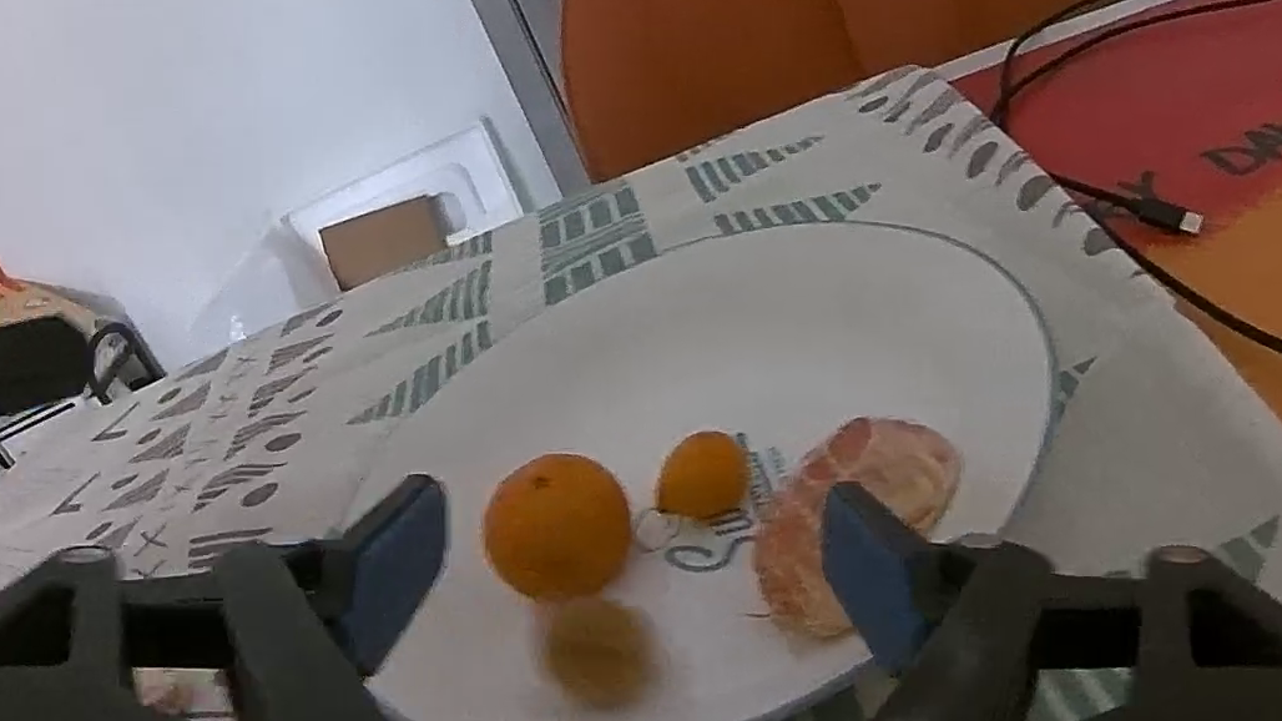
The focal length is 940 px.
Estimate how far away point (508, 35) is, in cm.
168.7
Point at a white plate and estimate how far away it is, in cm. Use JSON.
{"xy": [786, 334], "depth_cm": 30.3}
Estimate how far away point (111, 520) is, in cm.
42.5
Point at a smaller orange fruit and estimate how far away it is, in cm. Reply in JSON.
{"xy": [702, 482], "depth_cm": 25.6}
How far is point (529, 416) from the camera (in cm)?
31.4
